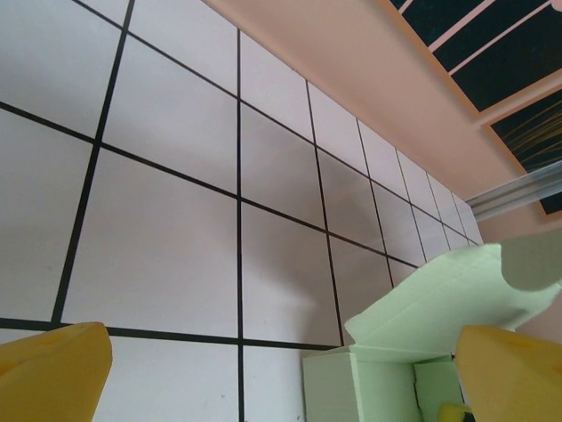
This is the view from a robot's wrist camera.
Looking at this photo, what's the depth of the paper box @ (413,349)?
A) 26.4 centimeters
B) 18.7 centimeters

A

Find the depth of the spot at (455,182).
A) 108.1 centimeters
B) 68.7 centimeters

B

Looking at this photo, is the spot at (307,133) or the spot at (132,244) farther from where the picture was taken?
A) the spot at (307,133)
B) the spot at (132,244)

A

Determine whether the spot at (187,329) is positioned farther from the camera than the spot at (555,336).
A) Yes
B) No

B

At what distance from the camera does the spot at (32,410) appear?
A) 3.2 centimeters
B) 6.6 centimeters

B

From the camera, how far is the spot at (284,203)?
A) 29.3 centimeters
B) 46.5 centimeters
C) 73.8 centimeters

A

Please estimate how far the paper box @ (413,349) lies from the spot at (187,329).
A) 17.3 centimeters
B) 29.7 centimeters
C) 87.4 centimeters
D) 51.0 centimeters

A

